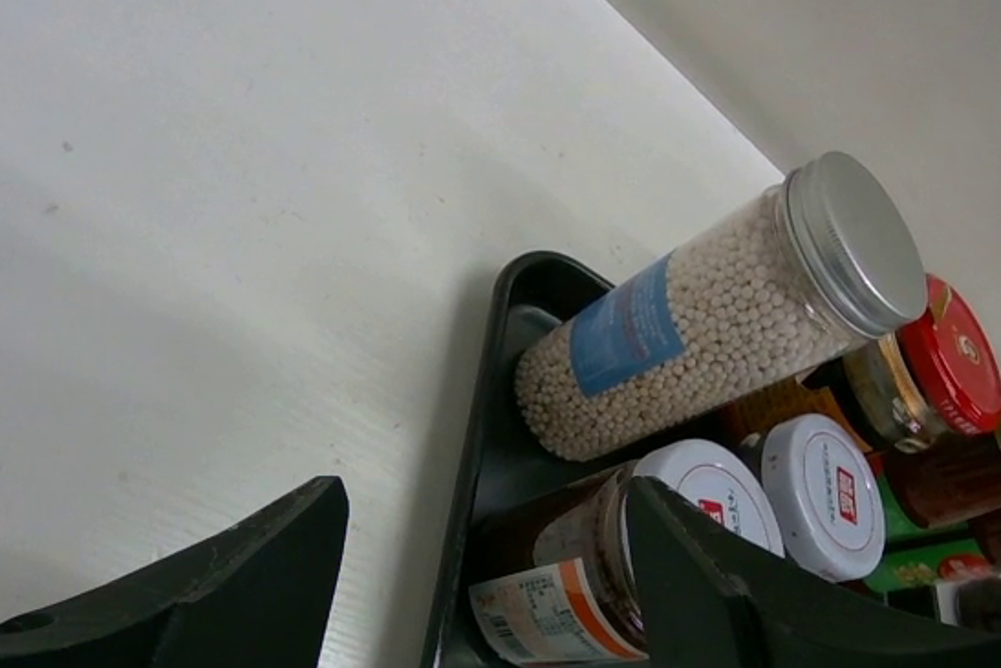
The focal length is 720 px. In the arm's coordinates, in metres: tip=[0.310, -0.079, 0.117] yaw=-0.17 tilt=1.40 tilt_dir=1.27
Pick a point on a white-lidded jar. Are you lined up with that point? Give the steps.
White-lidded jar: at (566, 579)
Spot straight below the gripper: (286, 588)
Error right in the picture ≈ 0.064 m
Error up in the picture ≈ 0.001 m
Picture right, in the arm's axes = (cos(yaw), sin(yaw)) = (cos(-0.17), sin(-0.17)) = (0.986, -0.169)
Picture up, in the arm's axes = (-sin(yaw), cos(yaw)) = (0.169, 0.986)
Move = error right × picture right + error up × picture up = 0.064 × (0.986, -0.169) + 0.001 × (0.169, 0.986) = (0.063, -0.010) m
New position = tip + move = (0.310, -0.079) + (0.063, -0.010) = (0.373, -0.089) m
Length of the move = √(0.063² + (-0.010)²) = 0.064 m
Lined up (within 0.02 m)? 0.064 ≥ 0.02, so no
